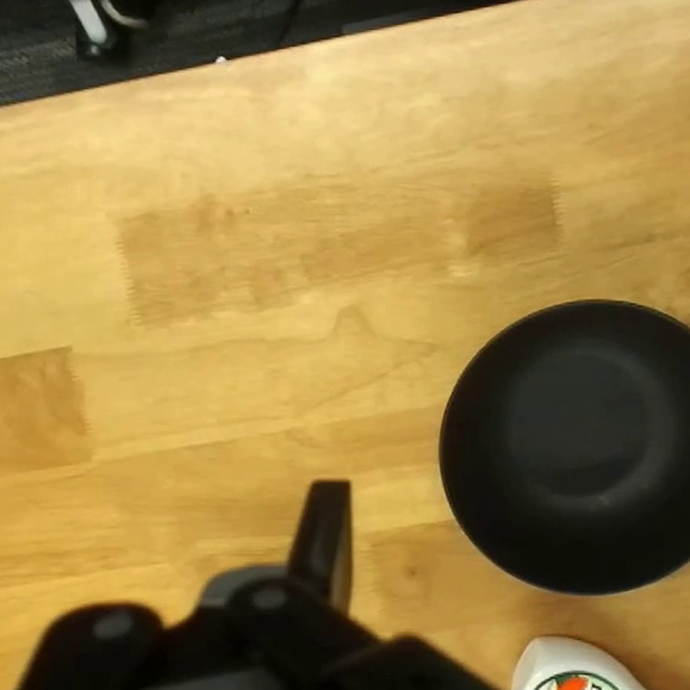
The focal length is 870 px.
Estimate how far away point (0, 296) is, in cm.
56.3
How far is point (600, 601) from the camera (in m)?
0.577
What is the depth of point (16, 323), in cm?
56.6
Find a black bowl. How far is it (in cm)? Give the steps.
Pixel: (592, 458)
Edges: (594, 302), (594, 594)
Size in the image = 594 − 302 = 292 px
Real size ≈ 16.8 cm
Depth = focal length × real size / size in the image = 870 × 16.8 / 292 = 50.1 cm
